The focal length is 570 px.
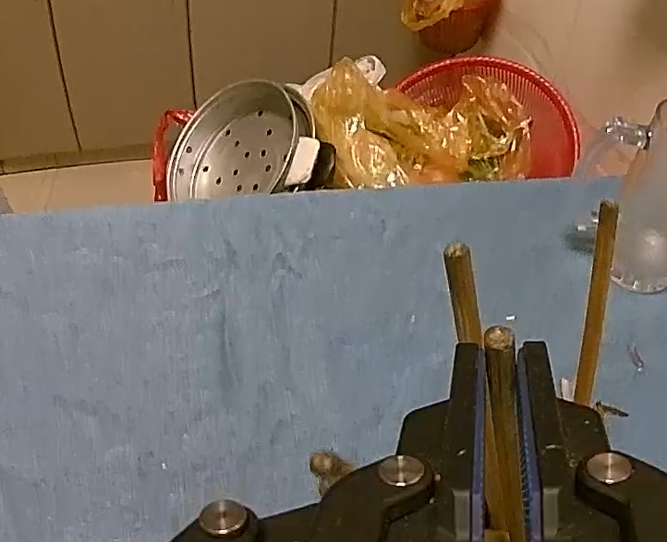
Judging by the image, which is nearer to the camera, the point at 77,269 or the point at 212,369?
the point at 212,369

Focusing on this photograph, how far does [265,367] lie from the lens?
377 mm

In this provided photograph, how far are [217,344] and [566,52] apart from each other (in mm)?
787

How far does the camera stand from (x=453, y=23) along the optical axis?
1.105 m

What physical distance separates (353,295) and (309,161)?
314 mm

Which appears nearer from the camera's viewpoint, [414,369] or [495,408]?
[495,408]

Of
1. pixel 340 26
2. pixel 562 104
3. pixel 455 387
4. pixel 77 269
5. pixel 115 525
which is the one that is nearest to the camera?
pixel 455 387

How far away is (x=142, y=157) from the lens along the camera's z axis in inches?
62.12

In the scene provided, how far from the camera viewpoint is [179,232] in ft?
1.476

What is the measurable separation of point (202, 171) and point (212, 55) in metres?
0.654

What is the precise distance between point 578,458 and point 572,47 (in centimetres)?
92.2

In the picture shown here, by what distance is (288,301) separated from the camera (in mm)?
412

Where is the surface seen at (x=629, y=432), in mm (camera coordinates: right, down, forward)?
(196, 117, 342)

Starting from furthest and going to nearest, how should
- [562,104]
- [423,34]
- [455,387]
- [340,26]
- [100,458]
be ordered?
[340,26] → [423,34] → [562,104] → [100,458] → [455,387]

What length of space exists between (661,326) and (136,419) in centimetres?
39.8

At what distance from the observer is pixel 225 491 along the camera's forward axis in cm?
32.0

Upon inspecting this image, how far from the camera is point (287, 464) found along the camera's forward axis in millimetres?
334

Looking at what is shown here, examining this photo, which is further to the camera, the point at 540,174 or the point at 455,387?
the point at 540,174

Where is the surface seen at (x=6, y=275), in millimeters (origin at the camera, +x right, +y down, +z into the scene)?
(-275, 11, 412)

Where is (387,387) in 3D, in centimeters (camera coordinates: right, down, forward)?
(3.3, 7.7, 36.9)

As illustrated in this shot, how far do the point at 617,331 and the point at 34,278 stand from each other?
462mm

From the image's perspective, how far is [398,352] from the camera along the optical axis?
1.267ft

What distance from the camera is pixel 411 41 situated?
1.373 metres
